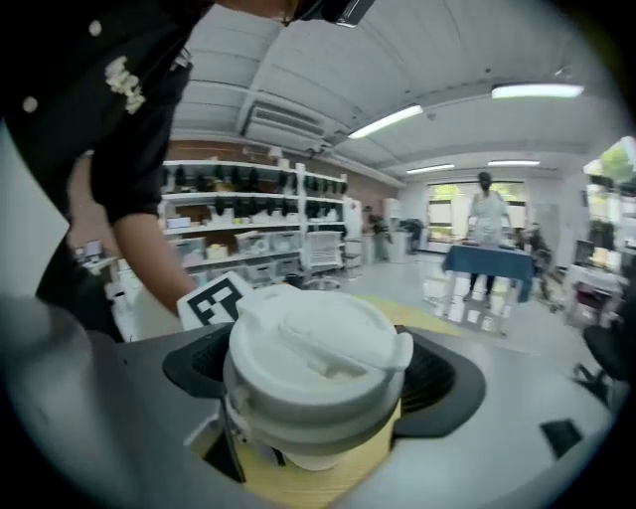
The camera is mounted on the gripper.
Seen from the camera, the spot at pixel <427, 247> lies further off than the spot at pixel <391, 147> by about 200 centimetres.
Seen from the camera, the spot at pixel <239, 156> lies further off than the spot at pixel <230, 195> by about 64 centimetres.
Seen from the camera, the spot at pixel <369, 215> lies further off than the spot at pixel <313, 140> by about 198 centimetres.
The camera is separated from the spot at pixel <428, 229> by 456 centimetres.
The spot at pixel <428, 229> lies at a distance from the spot at pixel <230, 195> of about 580 centimetres.
Measured in 3D, the distance from the spot at pixel <313, 140> to the spot at pixel <369, 215> is 272 centimetres.
